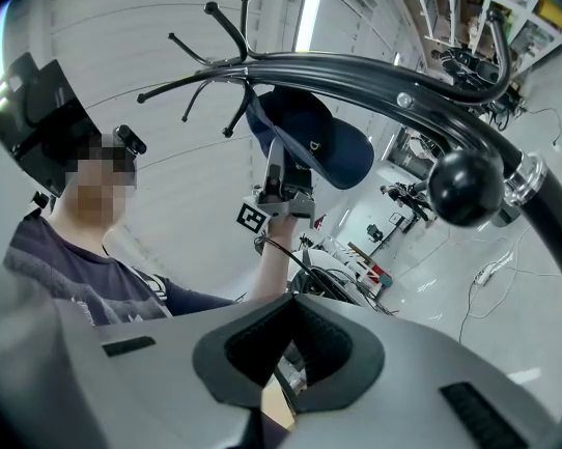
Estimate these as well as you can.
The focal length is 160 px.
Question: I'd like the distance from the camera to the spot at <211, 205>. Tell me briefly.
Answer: The estimated depth of the spot at <211, 205> from the camera is 215.3 cm.

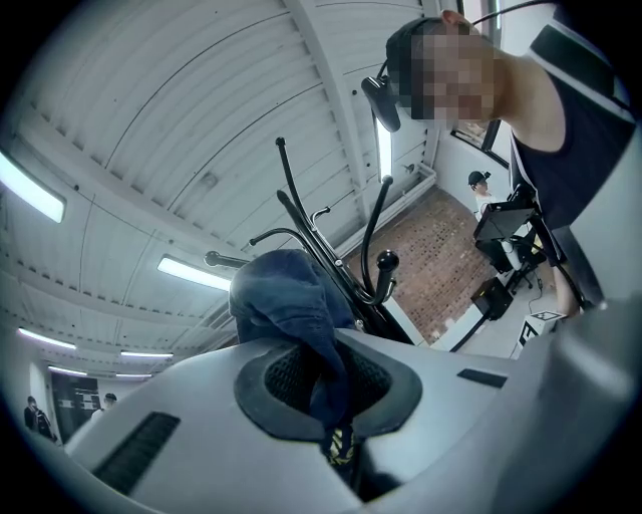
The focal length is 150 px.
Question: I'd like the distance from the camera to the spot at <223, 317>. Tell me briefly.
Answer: The estimated depth of the spot at <223, 317> from the camera is 246.6 cm.

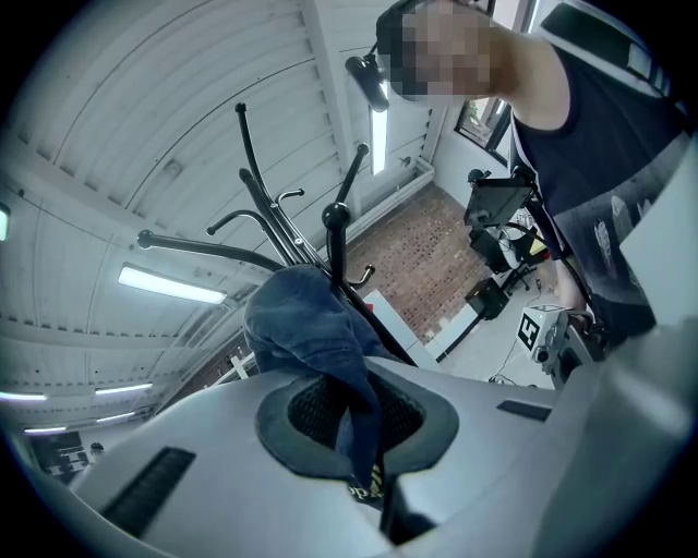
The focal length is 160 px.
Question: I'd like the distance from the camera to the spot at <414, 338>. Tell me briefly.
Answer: The estimated depth of the spot at <414, 338> from the camera is 182.8 cm.

